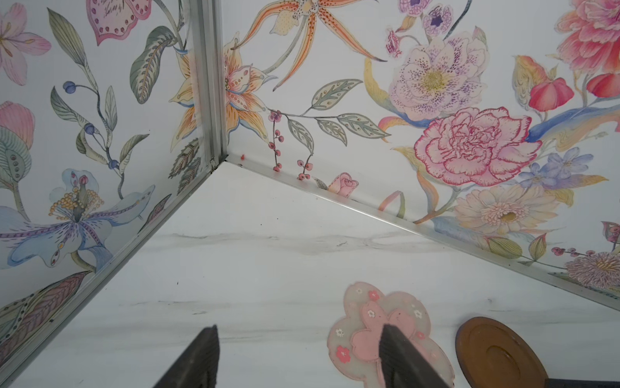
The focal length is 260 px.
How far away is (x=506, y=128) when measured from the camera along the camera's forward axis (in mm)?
380

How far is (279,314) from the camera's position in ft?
1.086

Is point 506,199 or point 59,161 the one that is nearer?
point 59,161

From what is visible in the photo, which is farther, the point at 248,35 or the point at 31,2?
the point at 248,35

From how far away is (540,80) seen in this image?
33.8 centimetres

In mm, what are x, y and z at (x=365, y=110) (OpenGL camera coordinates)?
(89, 127, -426)

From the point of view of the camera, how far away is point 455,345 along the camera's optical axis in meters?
0.347

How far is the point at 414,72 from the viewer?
375 millimetres

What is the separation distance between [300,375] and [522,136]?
16.51 inches

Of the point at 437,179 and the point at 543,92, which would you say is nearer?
the point at 543,92

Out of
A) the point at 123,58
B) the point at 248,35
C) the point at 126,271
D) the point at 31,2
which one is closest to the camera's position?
the point at 31,2

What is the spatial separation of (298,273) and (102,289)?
0.248 m

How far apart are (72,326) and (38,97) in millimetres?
228

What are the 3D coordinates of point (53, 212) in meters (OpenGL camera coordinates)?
(-0.295, -0.020, -0.288)

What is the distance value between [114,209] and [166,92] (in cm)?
18.0

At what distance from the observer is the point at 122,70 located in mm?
313

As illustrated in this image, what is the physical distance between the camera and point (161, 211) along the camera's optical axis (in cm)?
46.6

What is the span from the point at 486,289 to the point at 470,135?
22.5 centimetres

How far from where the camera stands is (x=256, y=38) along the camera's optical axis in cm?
41.3

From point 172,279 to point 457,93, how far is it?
456mm

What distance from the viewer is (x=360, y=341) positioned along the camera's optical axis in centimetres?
32.8

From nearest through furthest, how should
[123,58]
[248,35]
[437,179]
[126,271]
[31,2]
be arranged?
1. [31,2]
2. [123,58]
3. [126,271]
4. [248,35]
5. [437,179]

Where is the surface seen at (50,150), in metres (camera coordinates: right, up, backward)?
(-0.275, 0.042, -0.265)
